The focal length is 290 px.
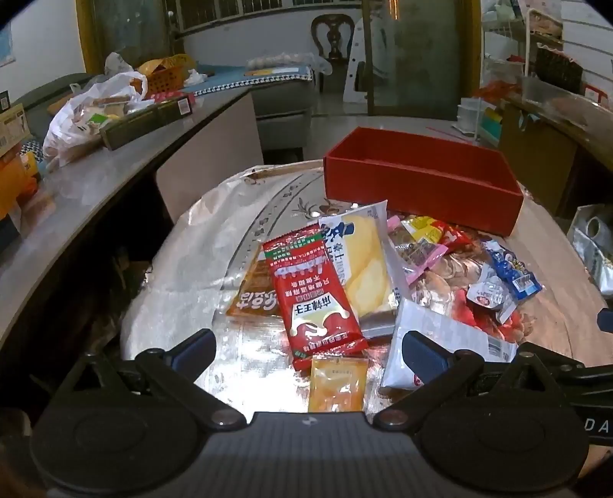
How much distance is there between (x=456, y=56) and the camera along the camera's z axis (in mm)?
1365

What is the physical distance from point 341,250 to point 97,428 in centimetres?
24.8

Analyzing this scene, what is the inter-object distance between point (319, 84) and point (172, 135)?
280.8cm

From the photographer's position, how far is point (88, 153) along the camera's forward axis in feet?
1.502

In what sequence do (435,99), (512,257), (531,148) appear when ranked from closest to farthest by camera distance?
(512,257), (531,148), (435,99)

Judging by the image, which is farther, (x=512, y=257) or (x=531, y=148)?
(x=531, y=148)

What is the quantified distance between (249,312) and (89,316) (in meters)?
0.275

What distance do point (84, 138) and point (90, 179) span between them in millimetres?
251

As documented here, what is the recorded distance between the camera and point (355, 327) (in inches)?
8.84

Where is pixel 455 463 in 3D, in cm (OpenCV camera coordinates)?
(2.8, 3.8, 3.9)

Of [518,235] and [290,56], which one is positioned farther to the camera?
[290,56]

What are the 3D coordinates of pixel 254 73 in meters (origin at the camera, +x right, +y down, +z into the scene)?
(-0.198, -0.696, 0.850)

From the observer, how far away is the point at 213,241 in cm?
36.7

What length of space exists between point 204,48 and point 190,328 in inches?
137.29

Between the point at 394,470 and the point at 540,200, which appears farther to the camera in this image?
the point at 540,200

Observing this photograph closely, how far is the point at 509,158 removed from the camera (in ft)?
2.585

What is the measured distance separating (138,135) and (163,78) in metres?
0.754

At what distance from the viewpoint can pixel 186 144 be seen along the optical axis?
40.7 centimetres

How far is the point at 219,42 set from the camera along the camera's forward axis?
2.358m

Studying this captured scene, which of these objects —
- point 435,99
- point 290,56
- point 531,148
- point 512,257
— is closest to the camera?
point 512,257

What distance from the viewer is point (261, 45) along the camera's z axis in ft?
7.817

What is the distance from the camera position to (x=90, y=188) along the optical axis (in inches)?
10.96

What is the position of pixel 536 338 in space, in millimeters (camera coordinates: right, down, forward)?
(243, 78, 224)
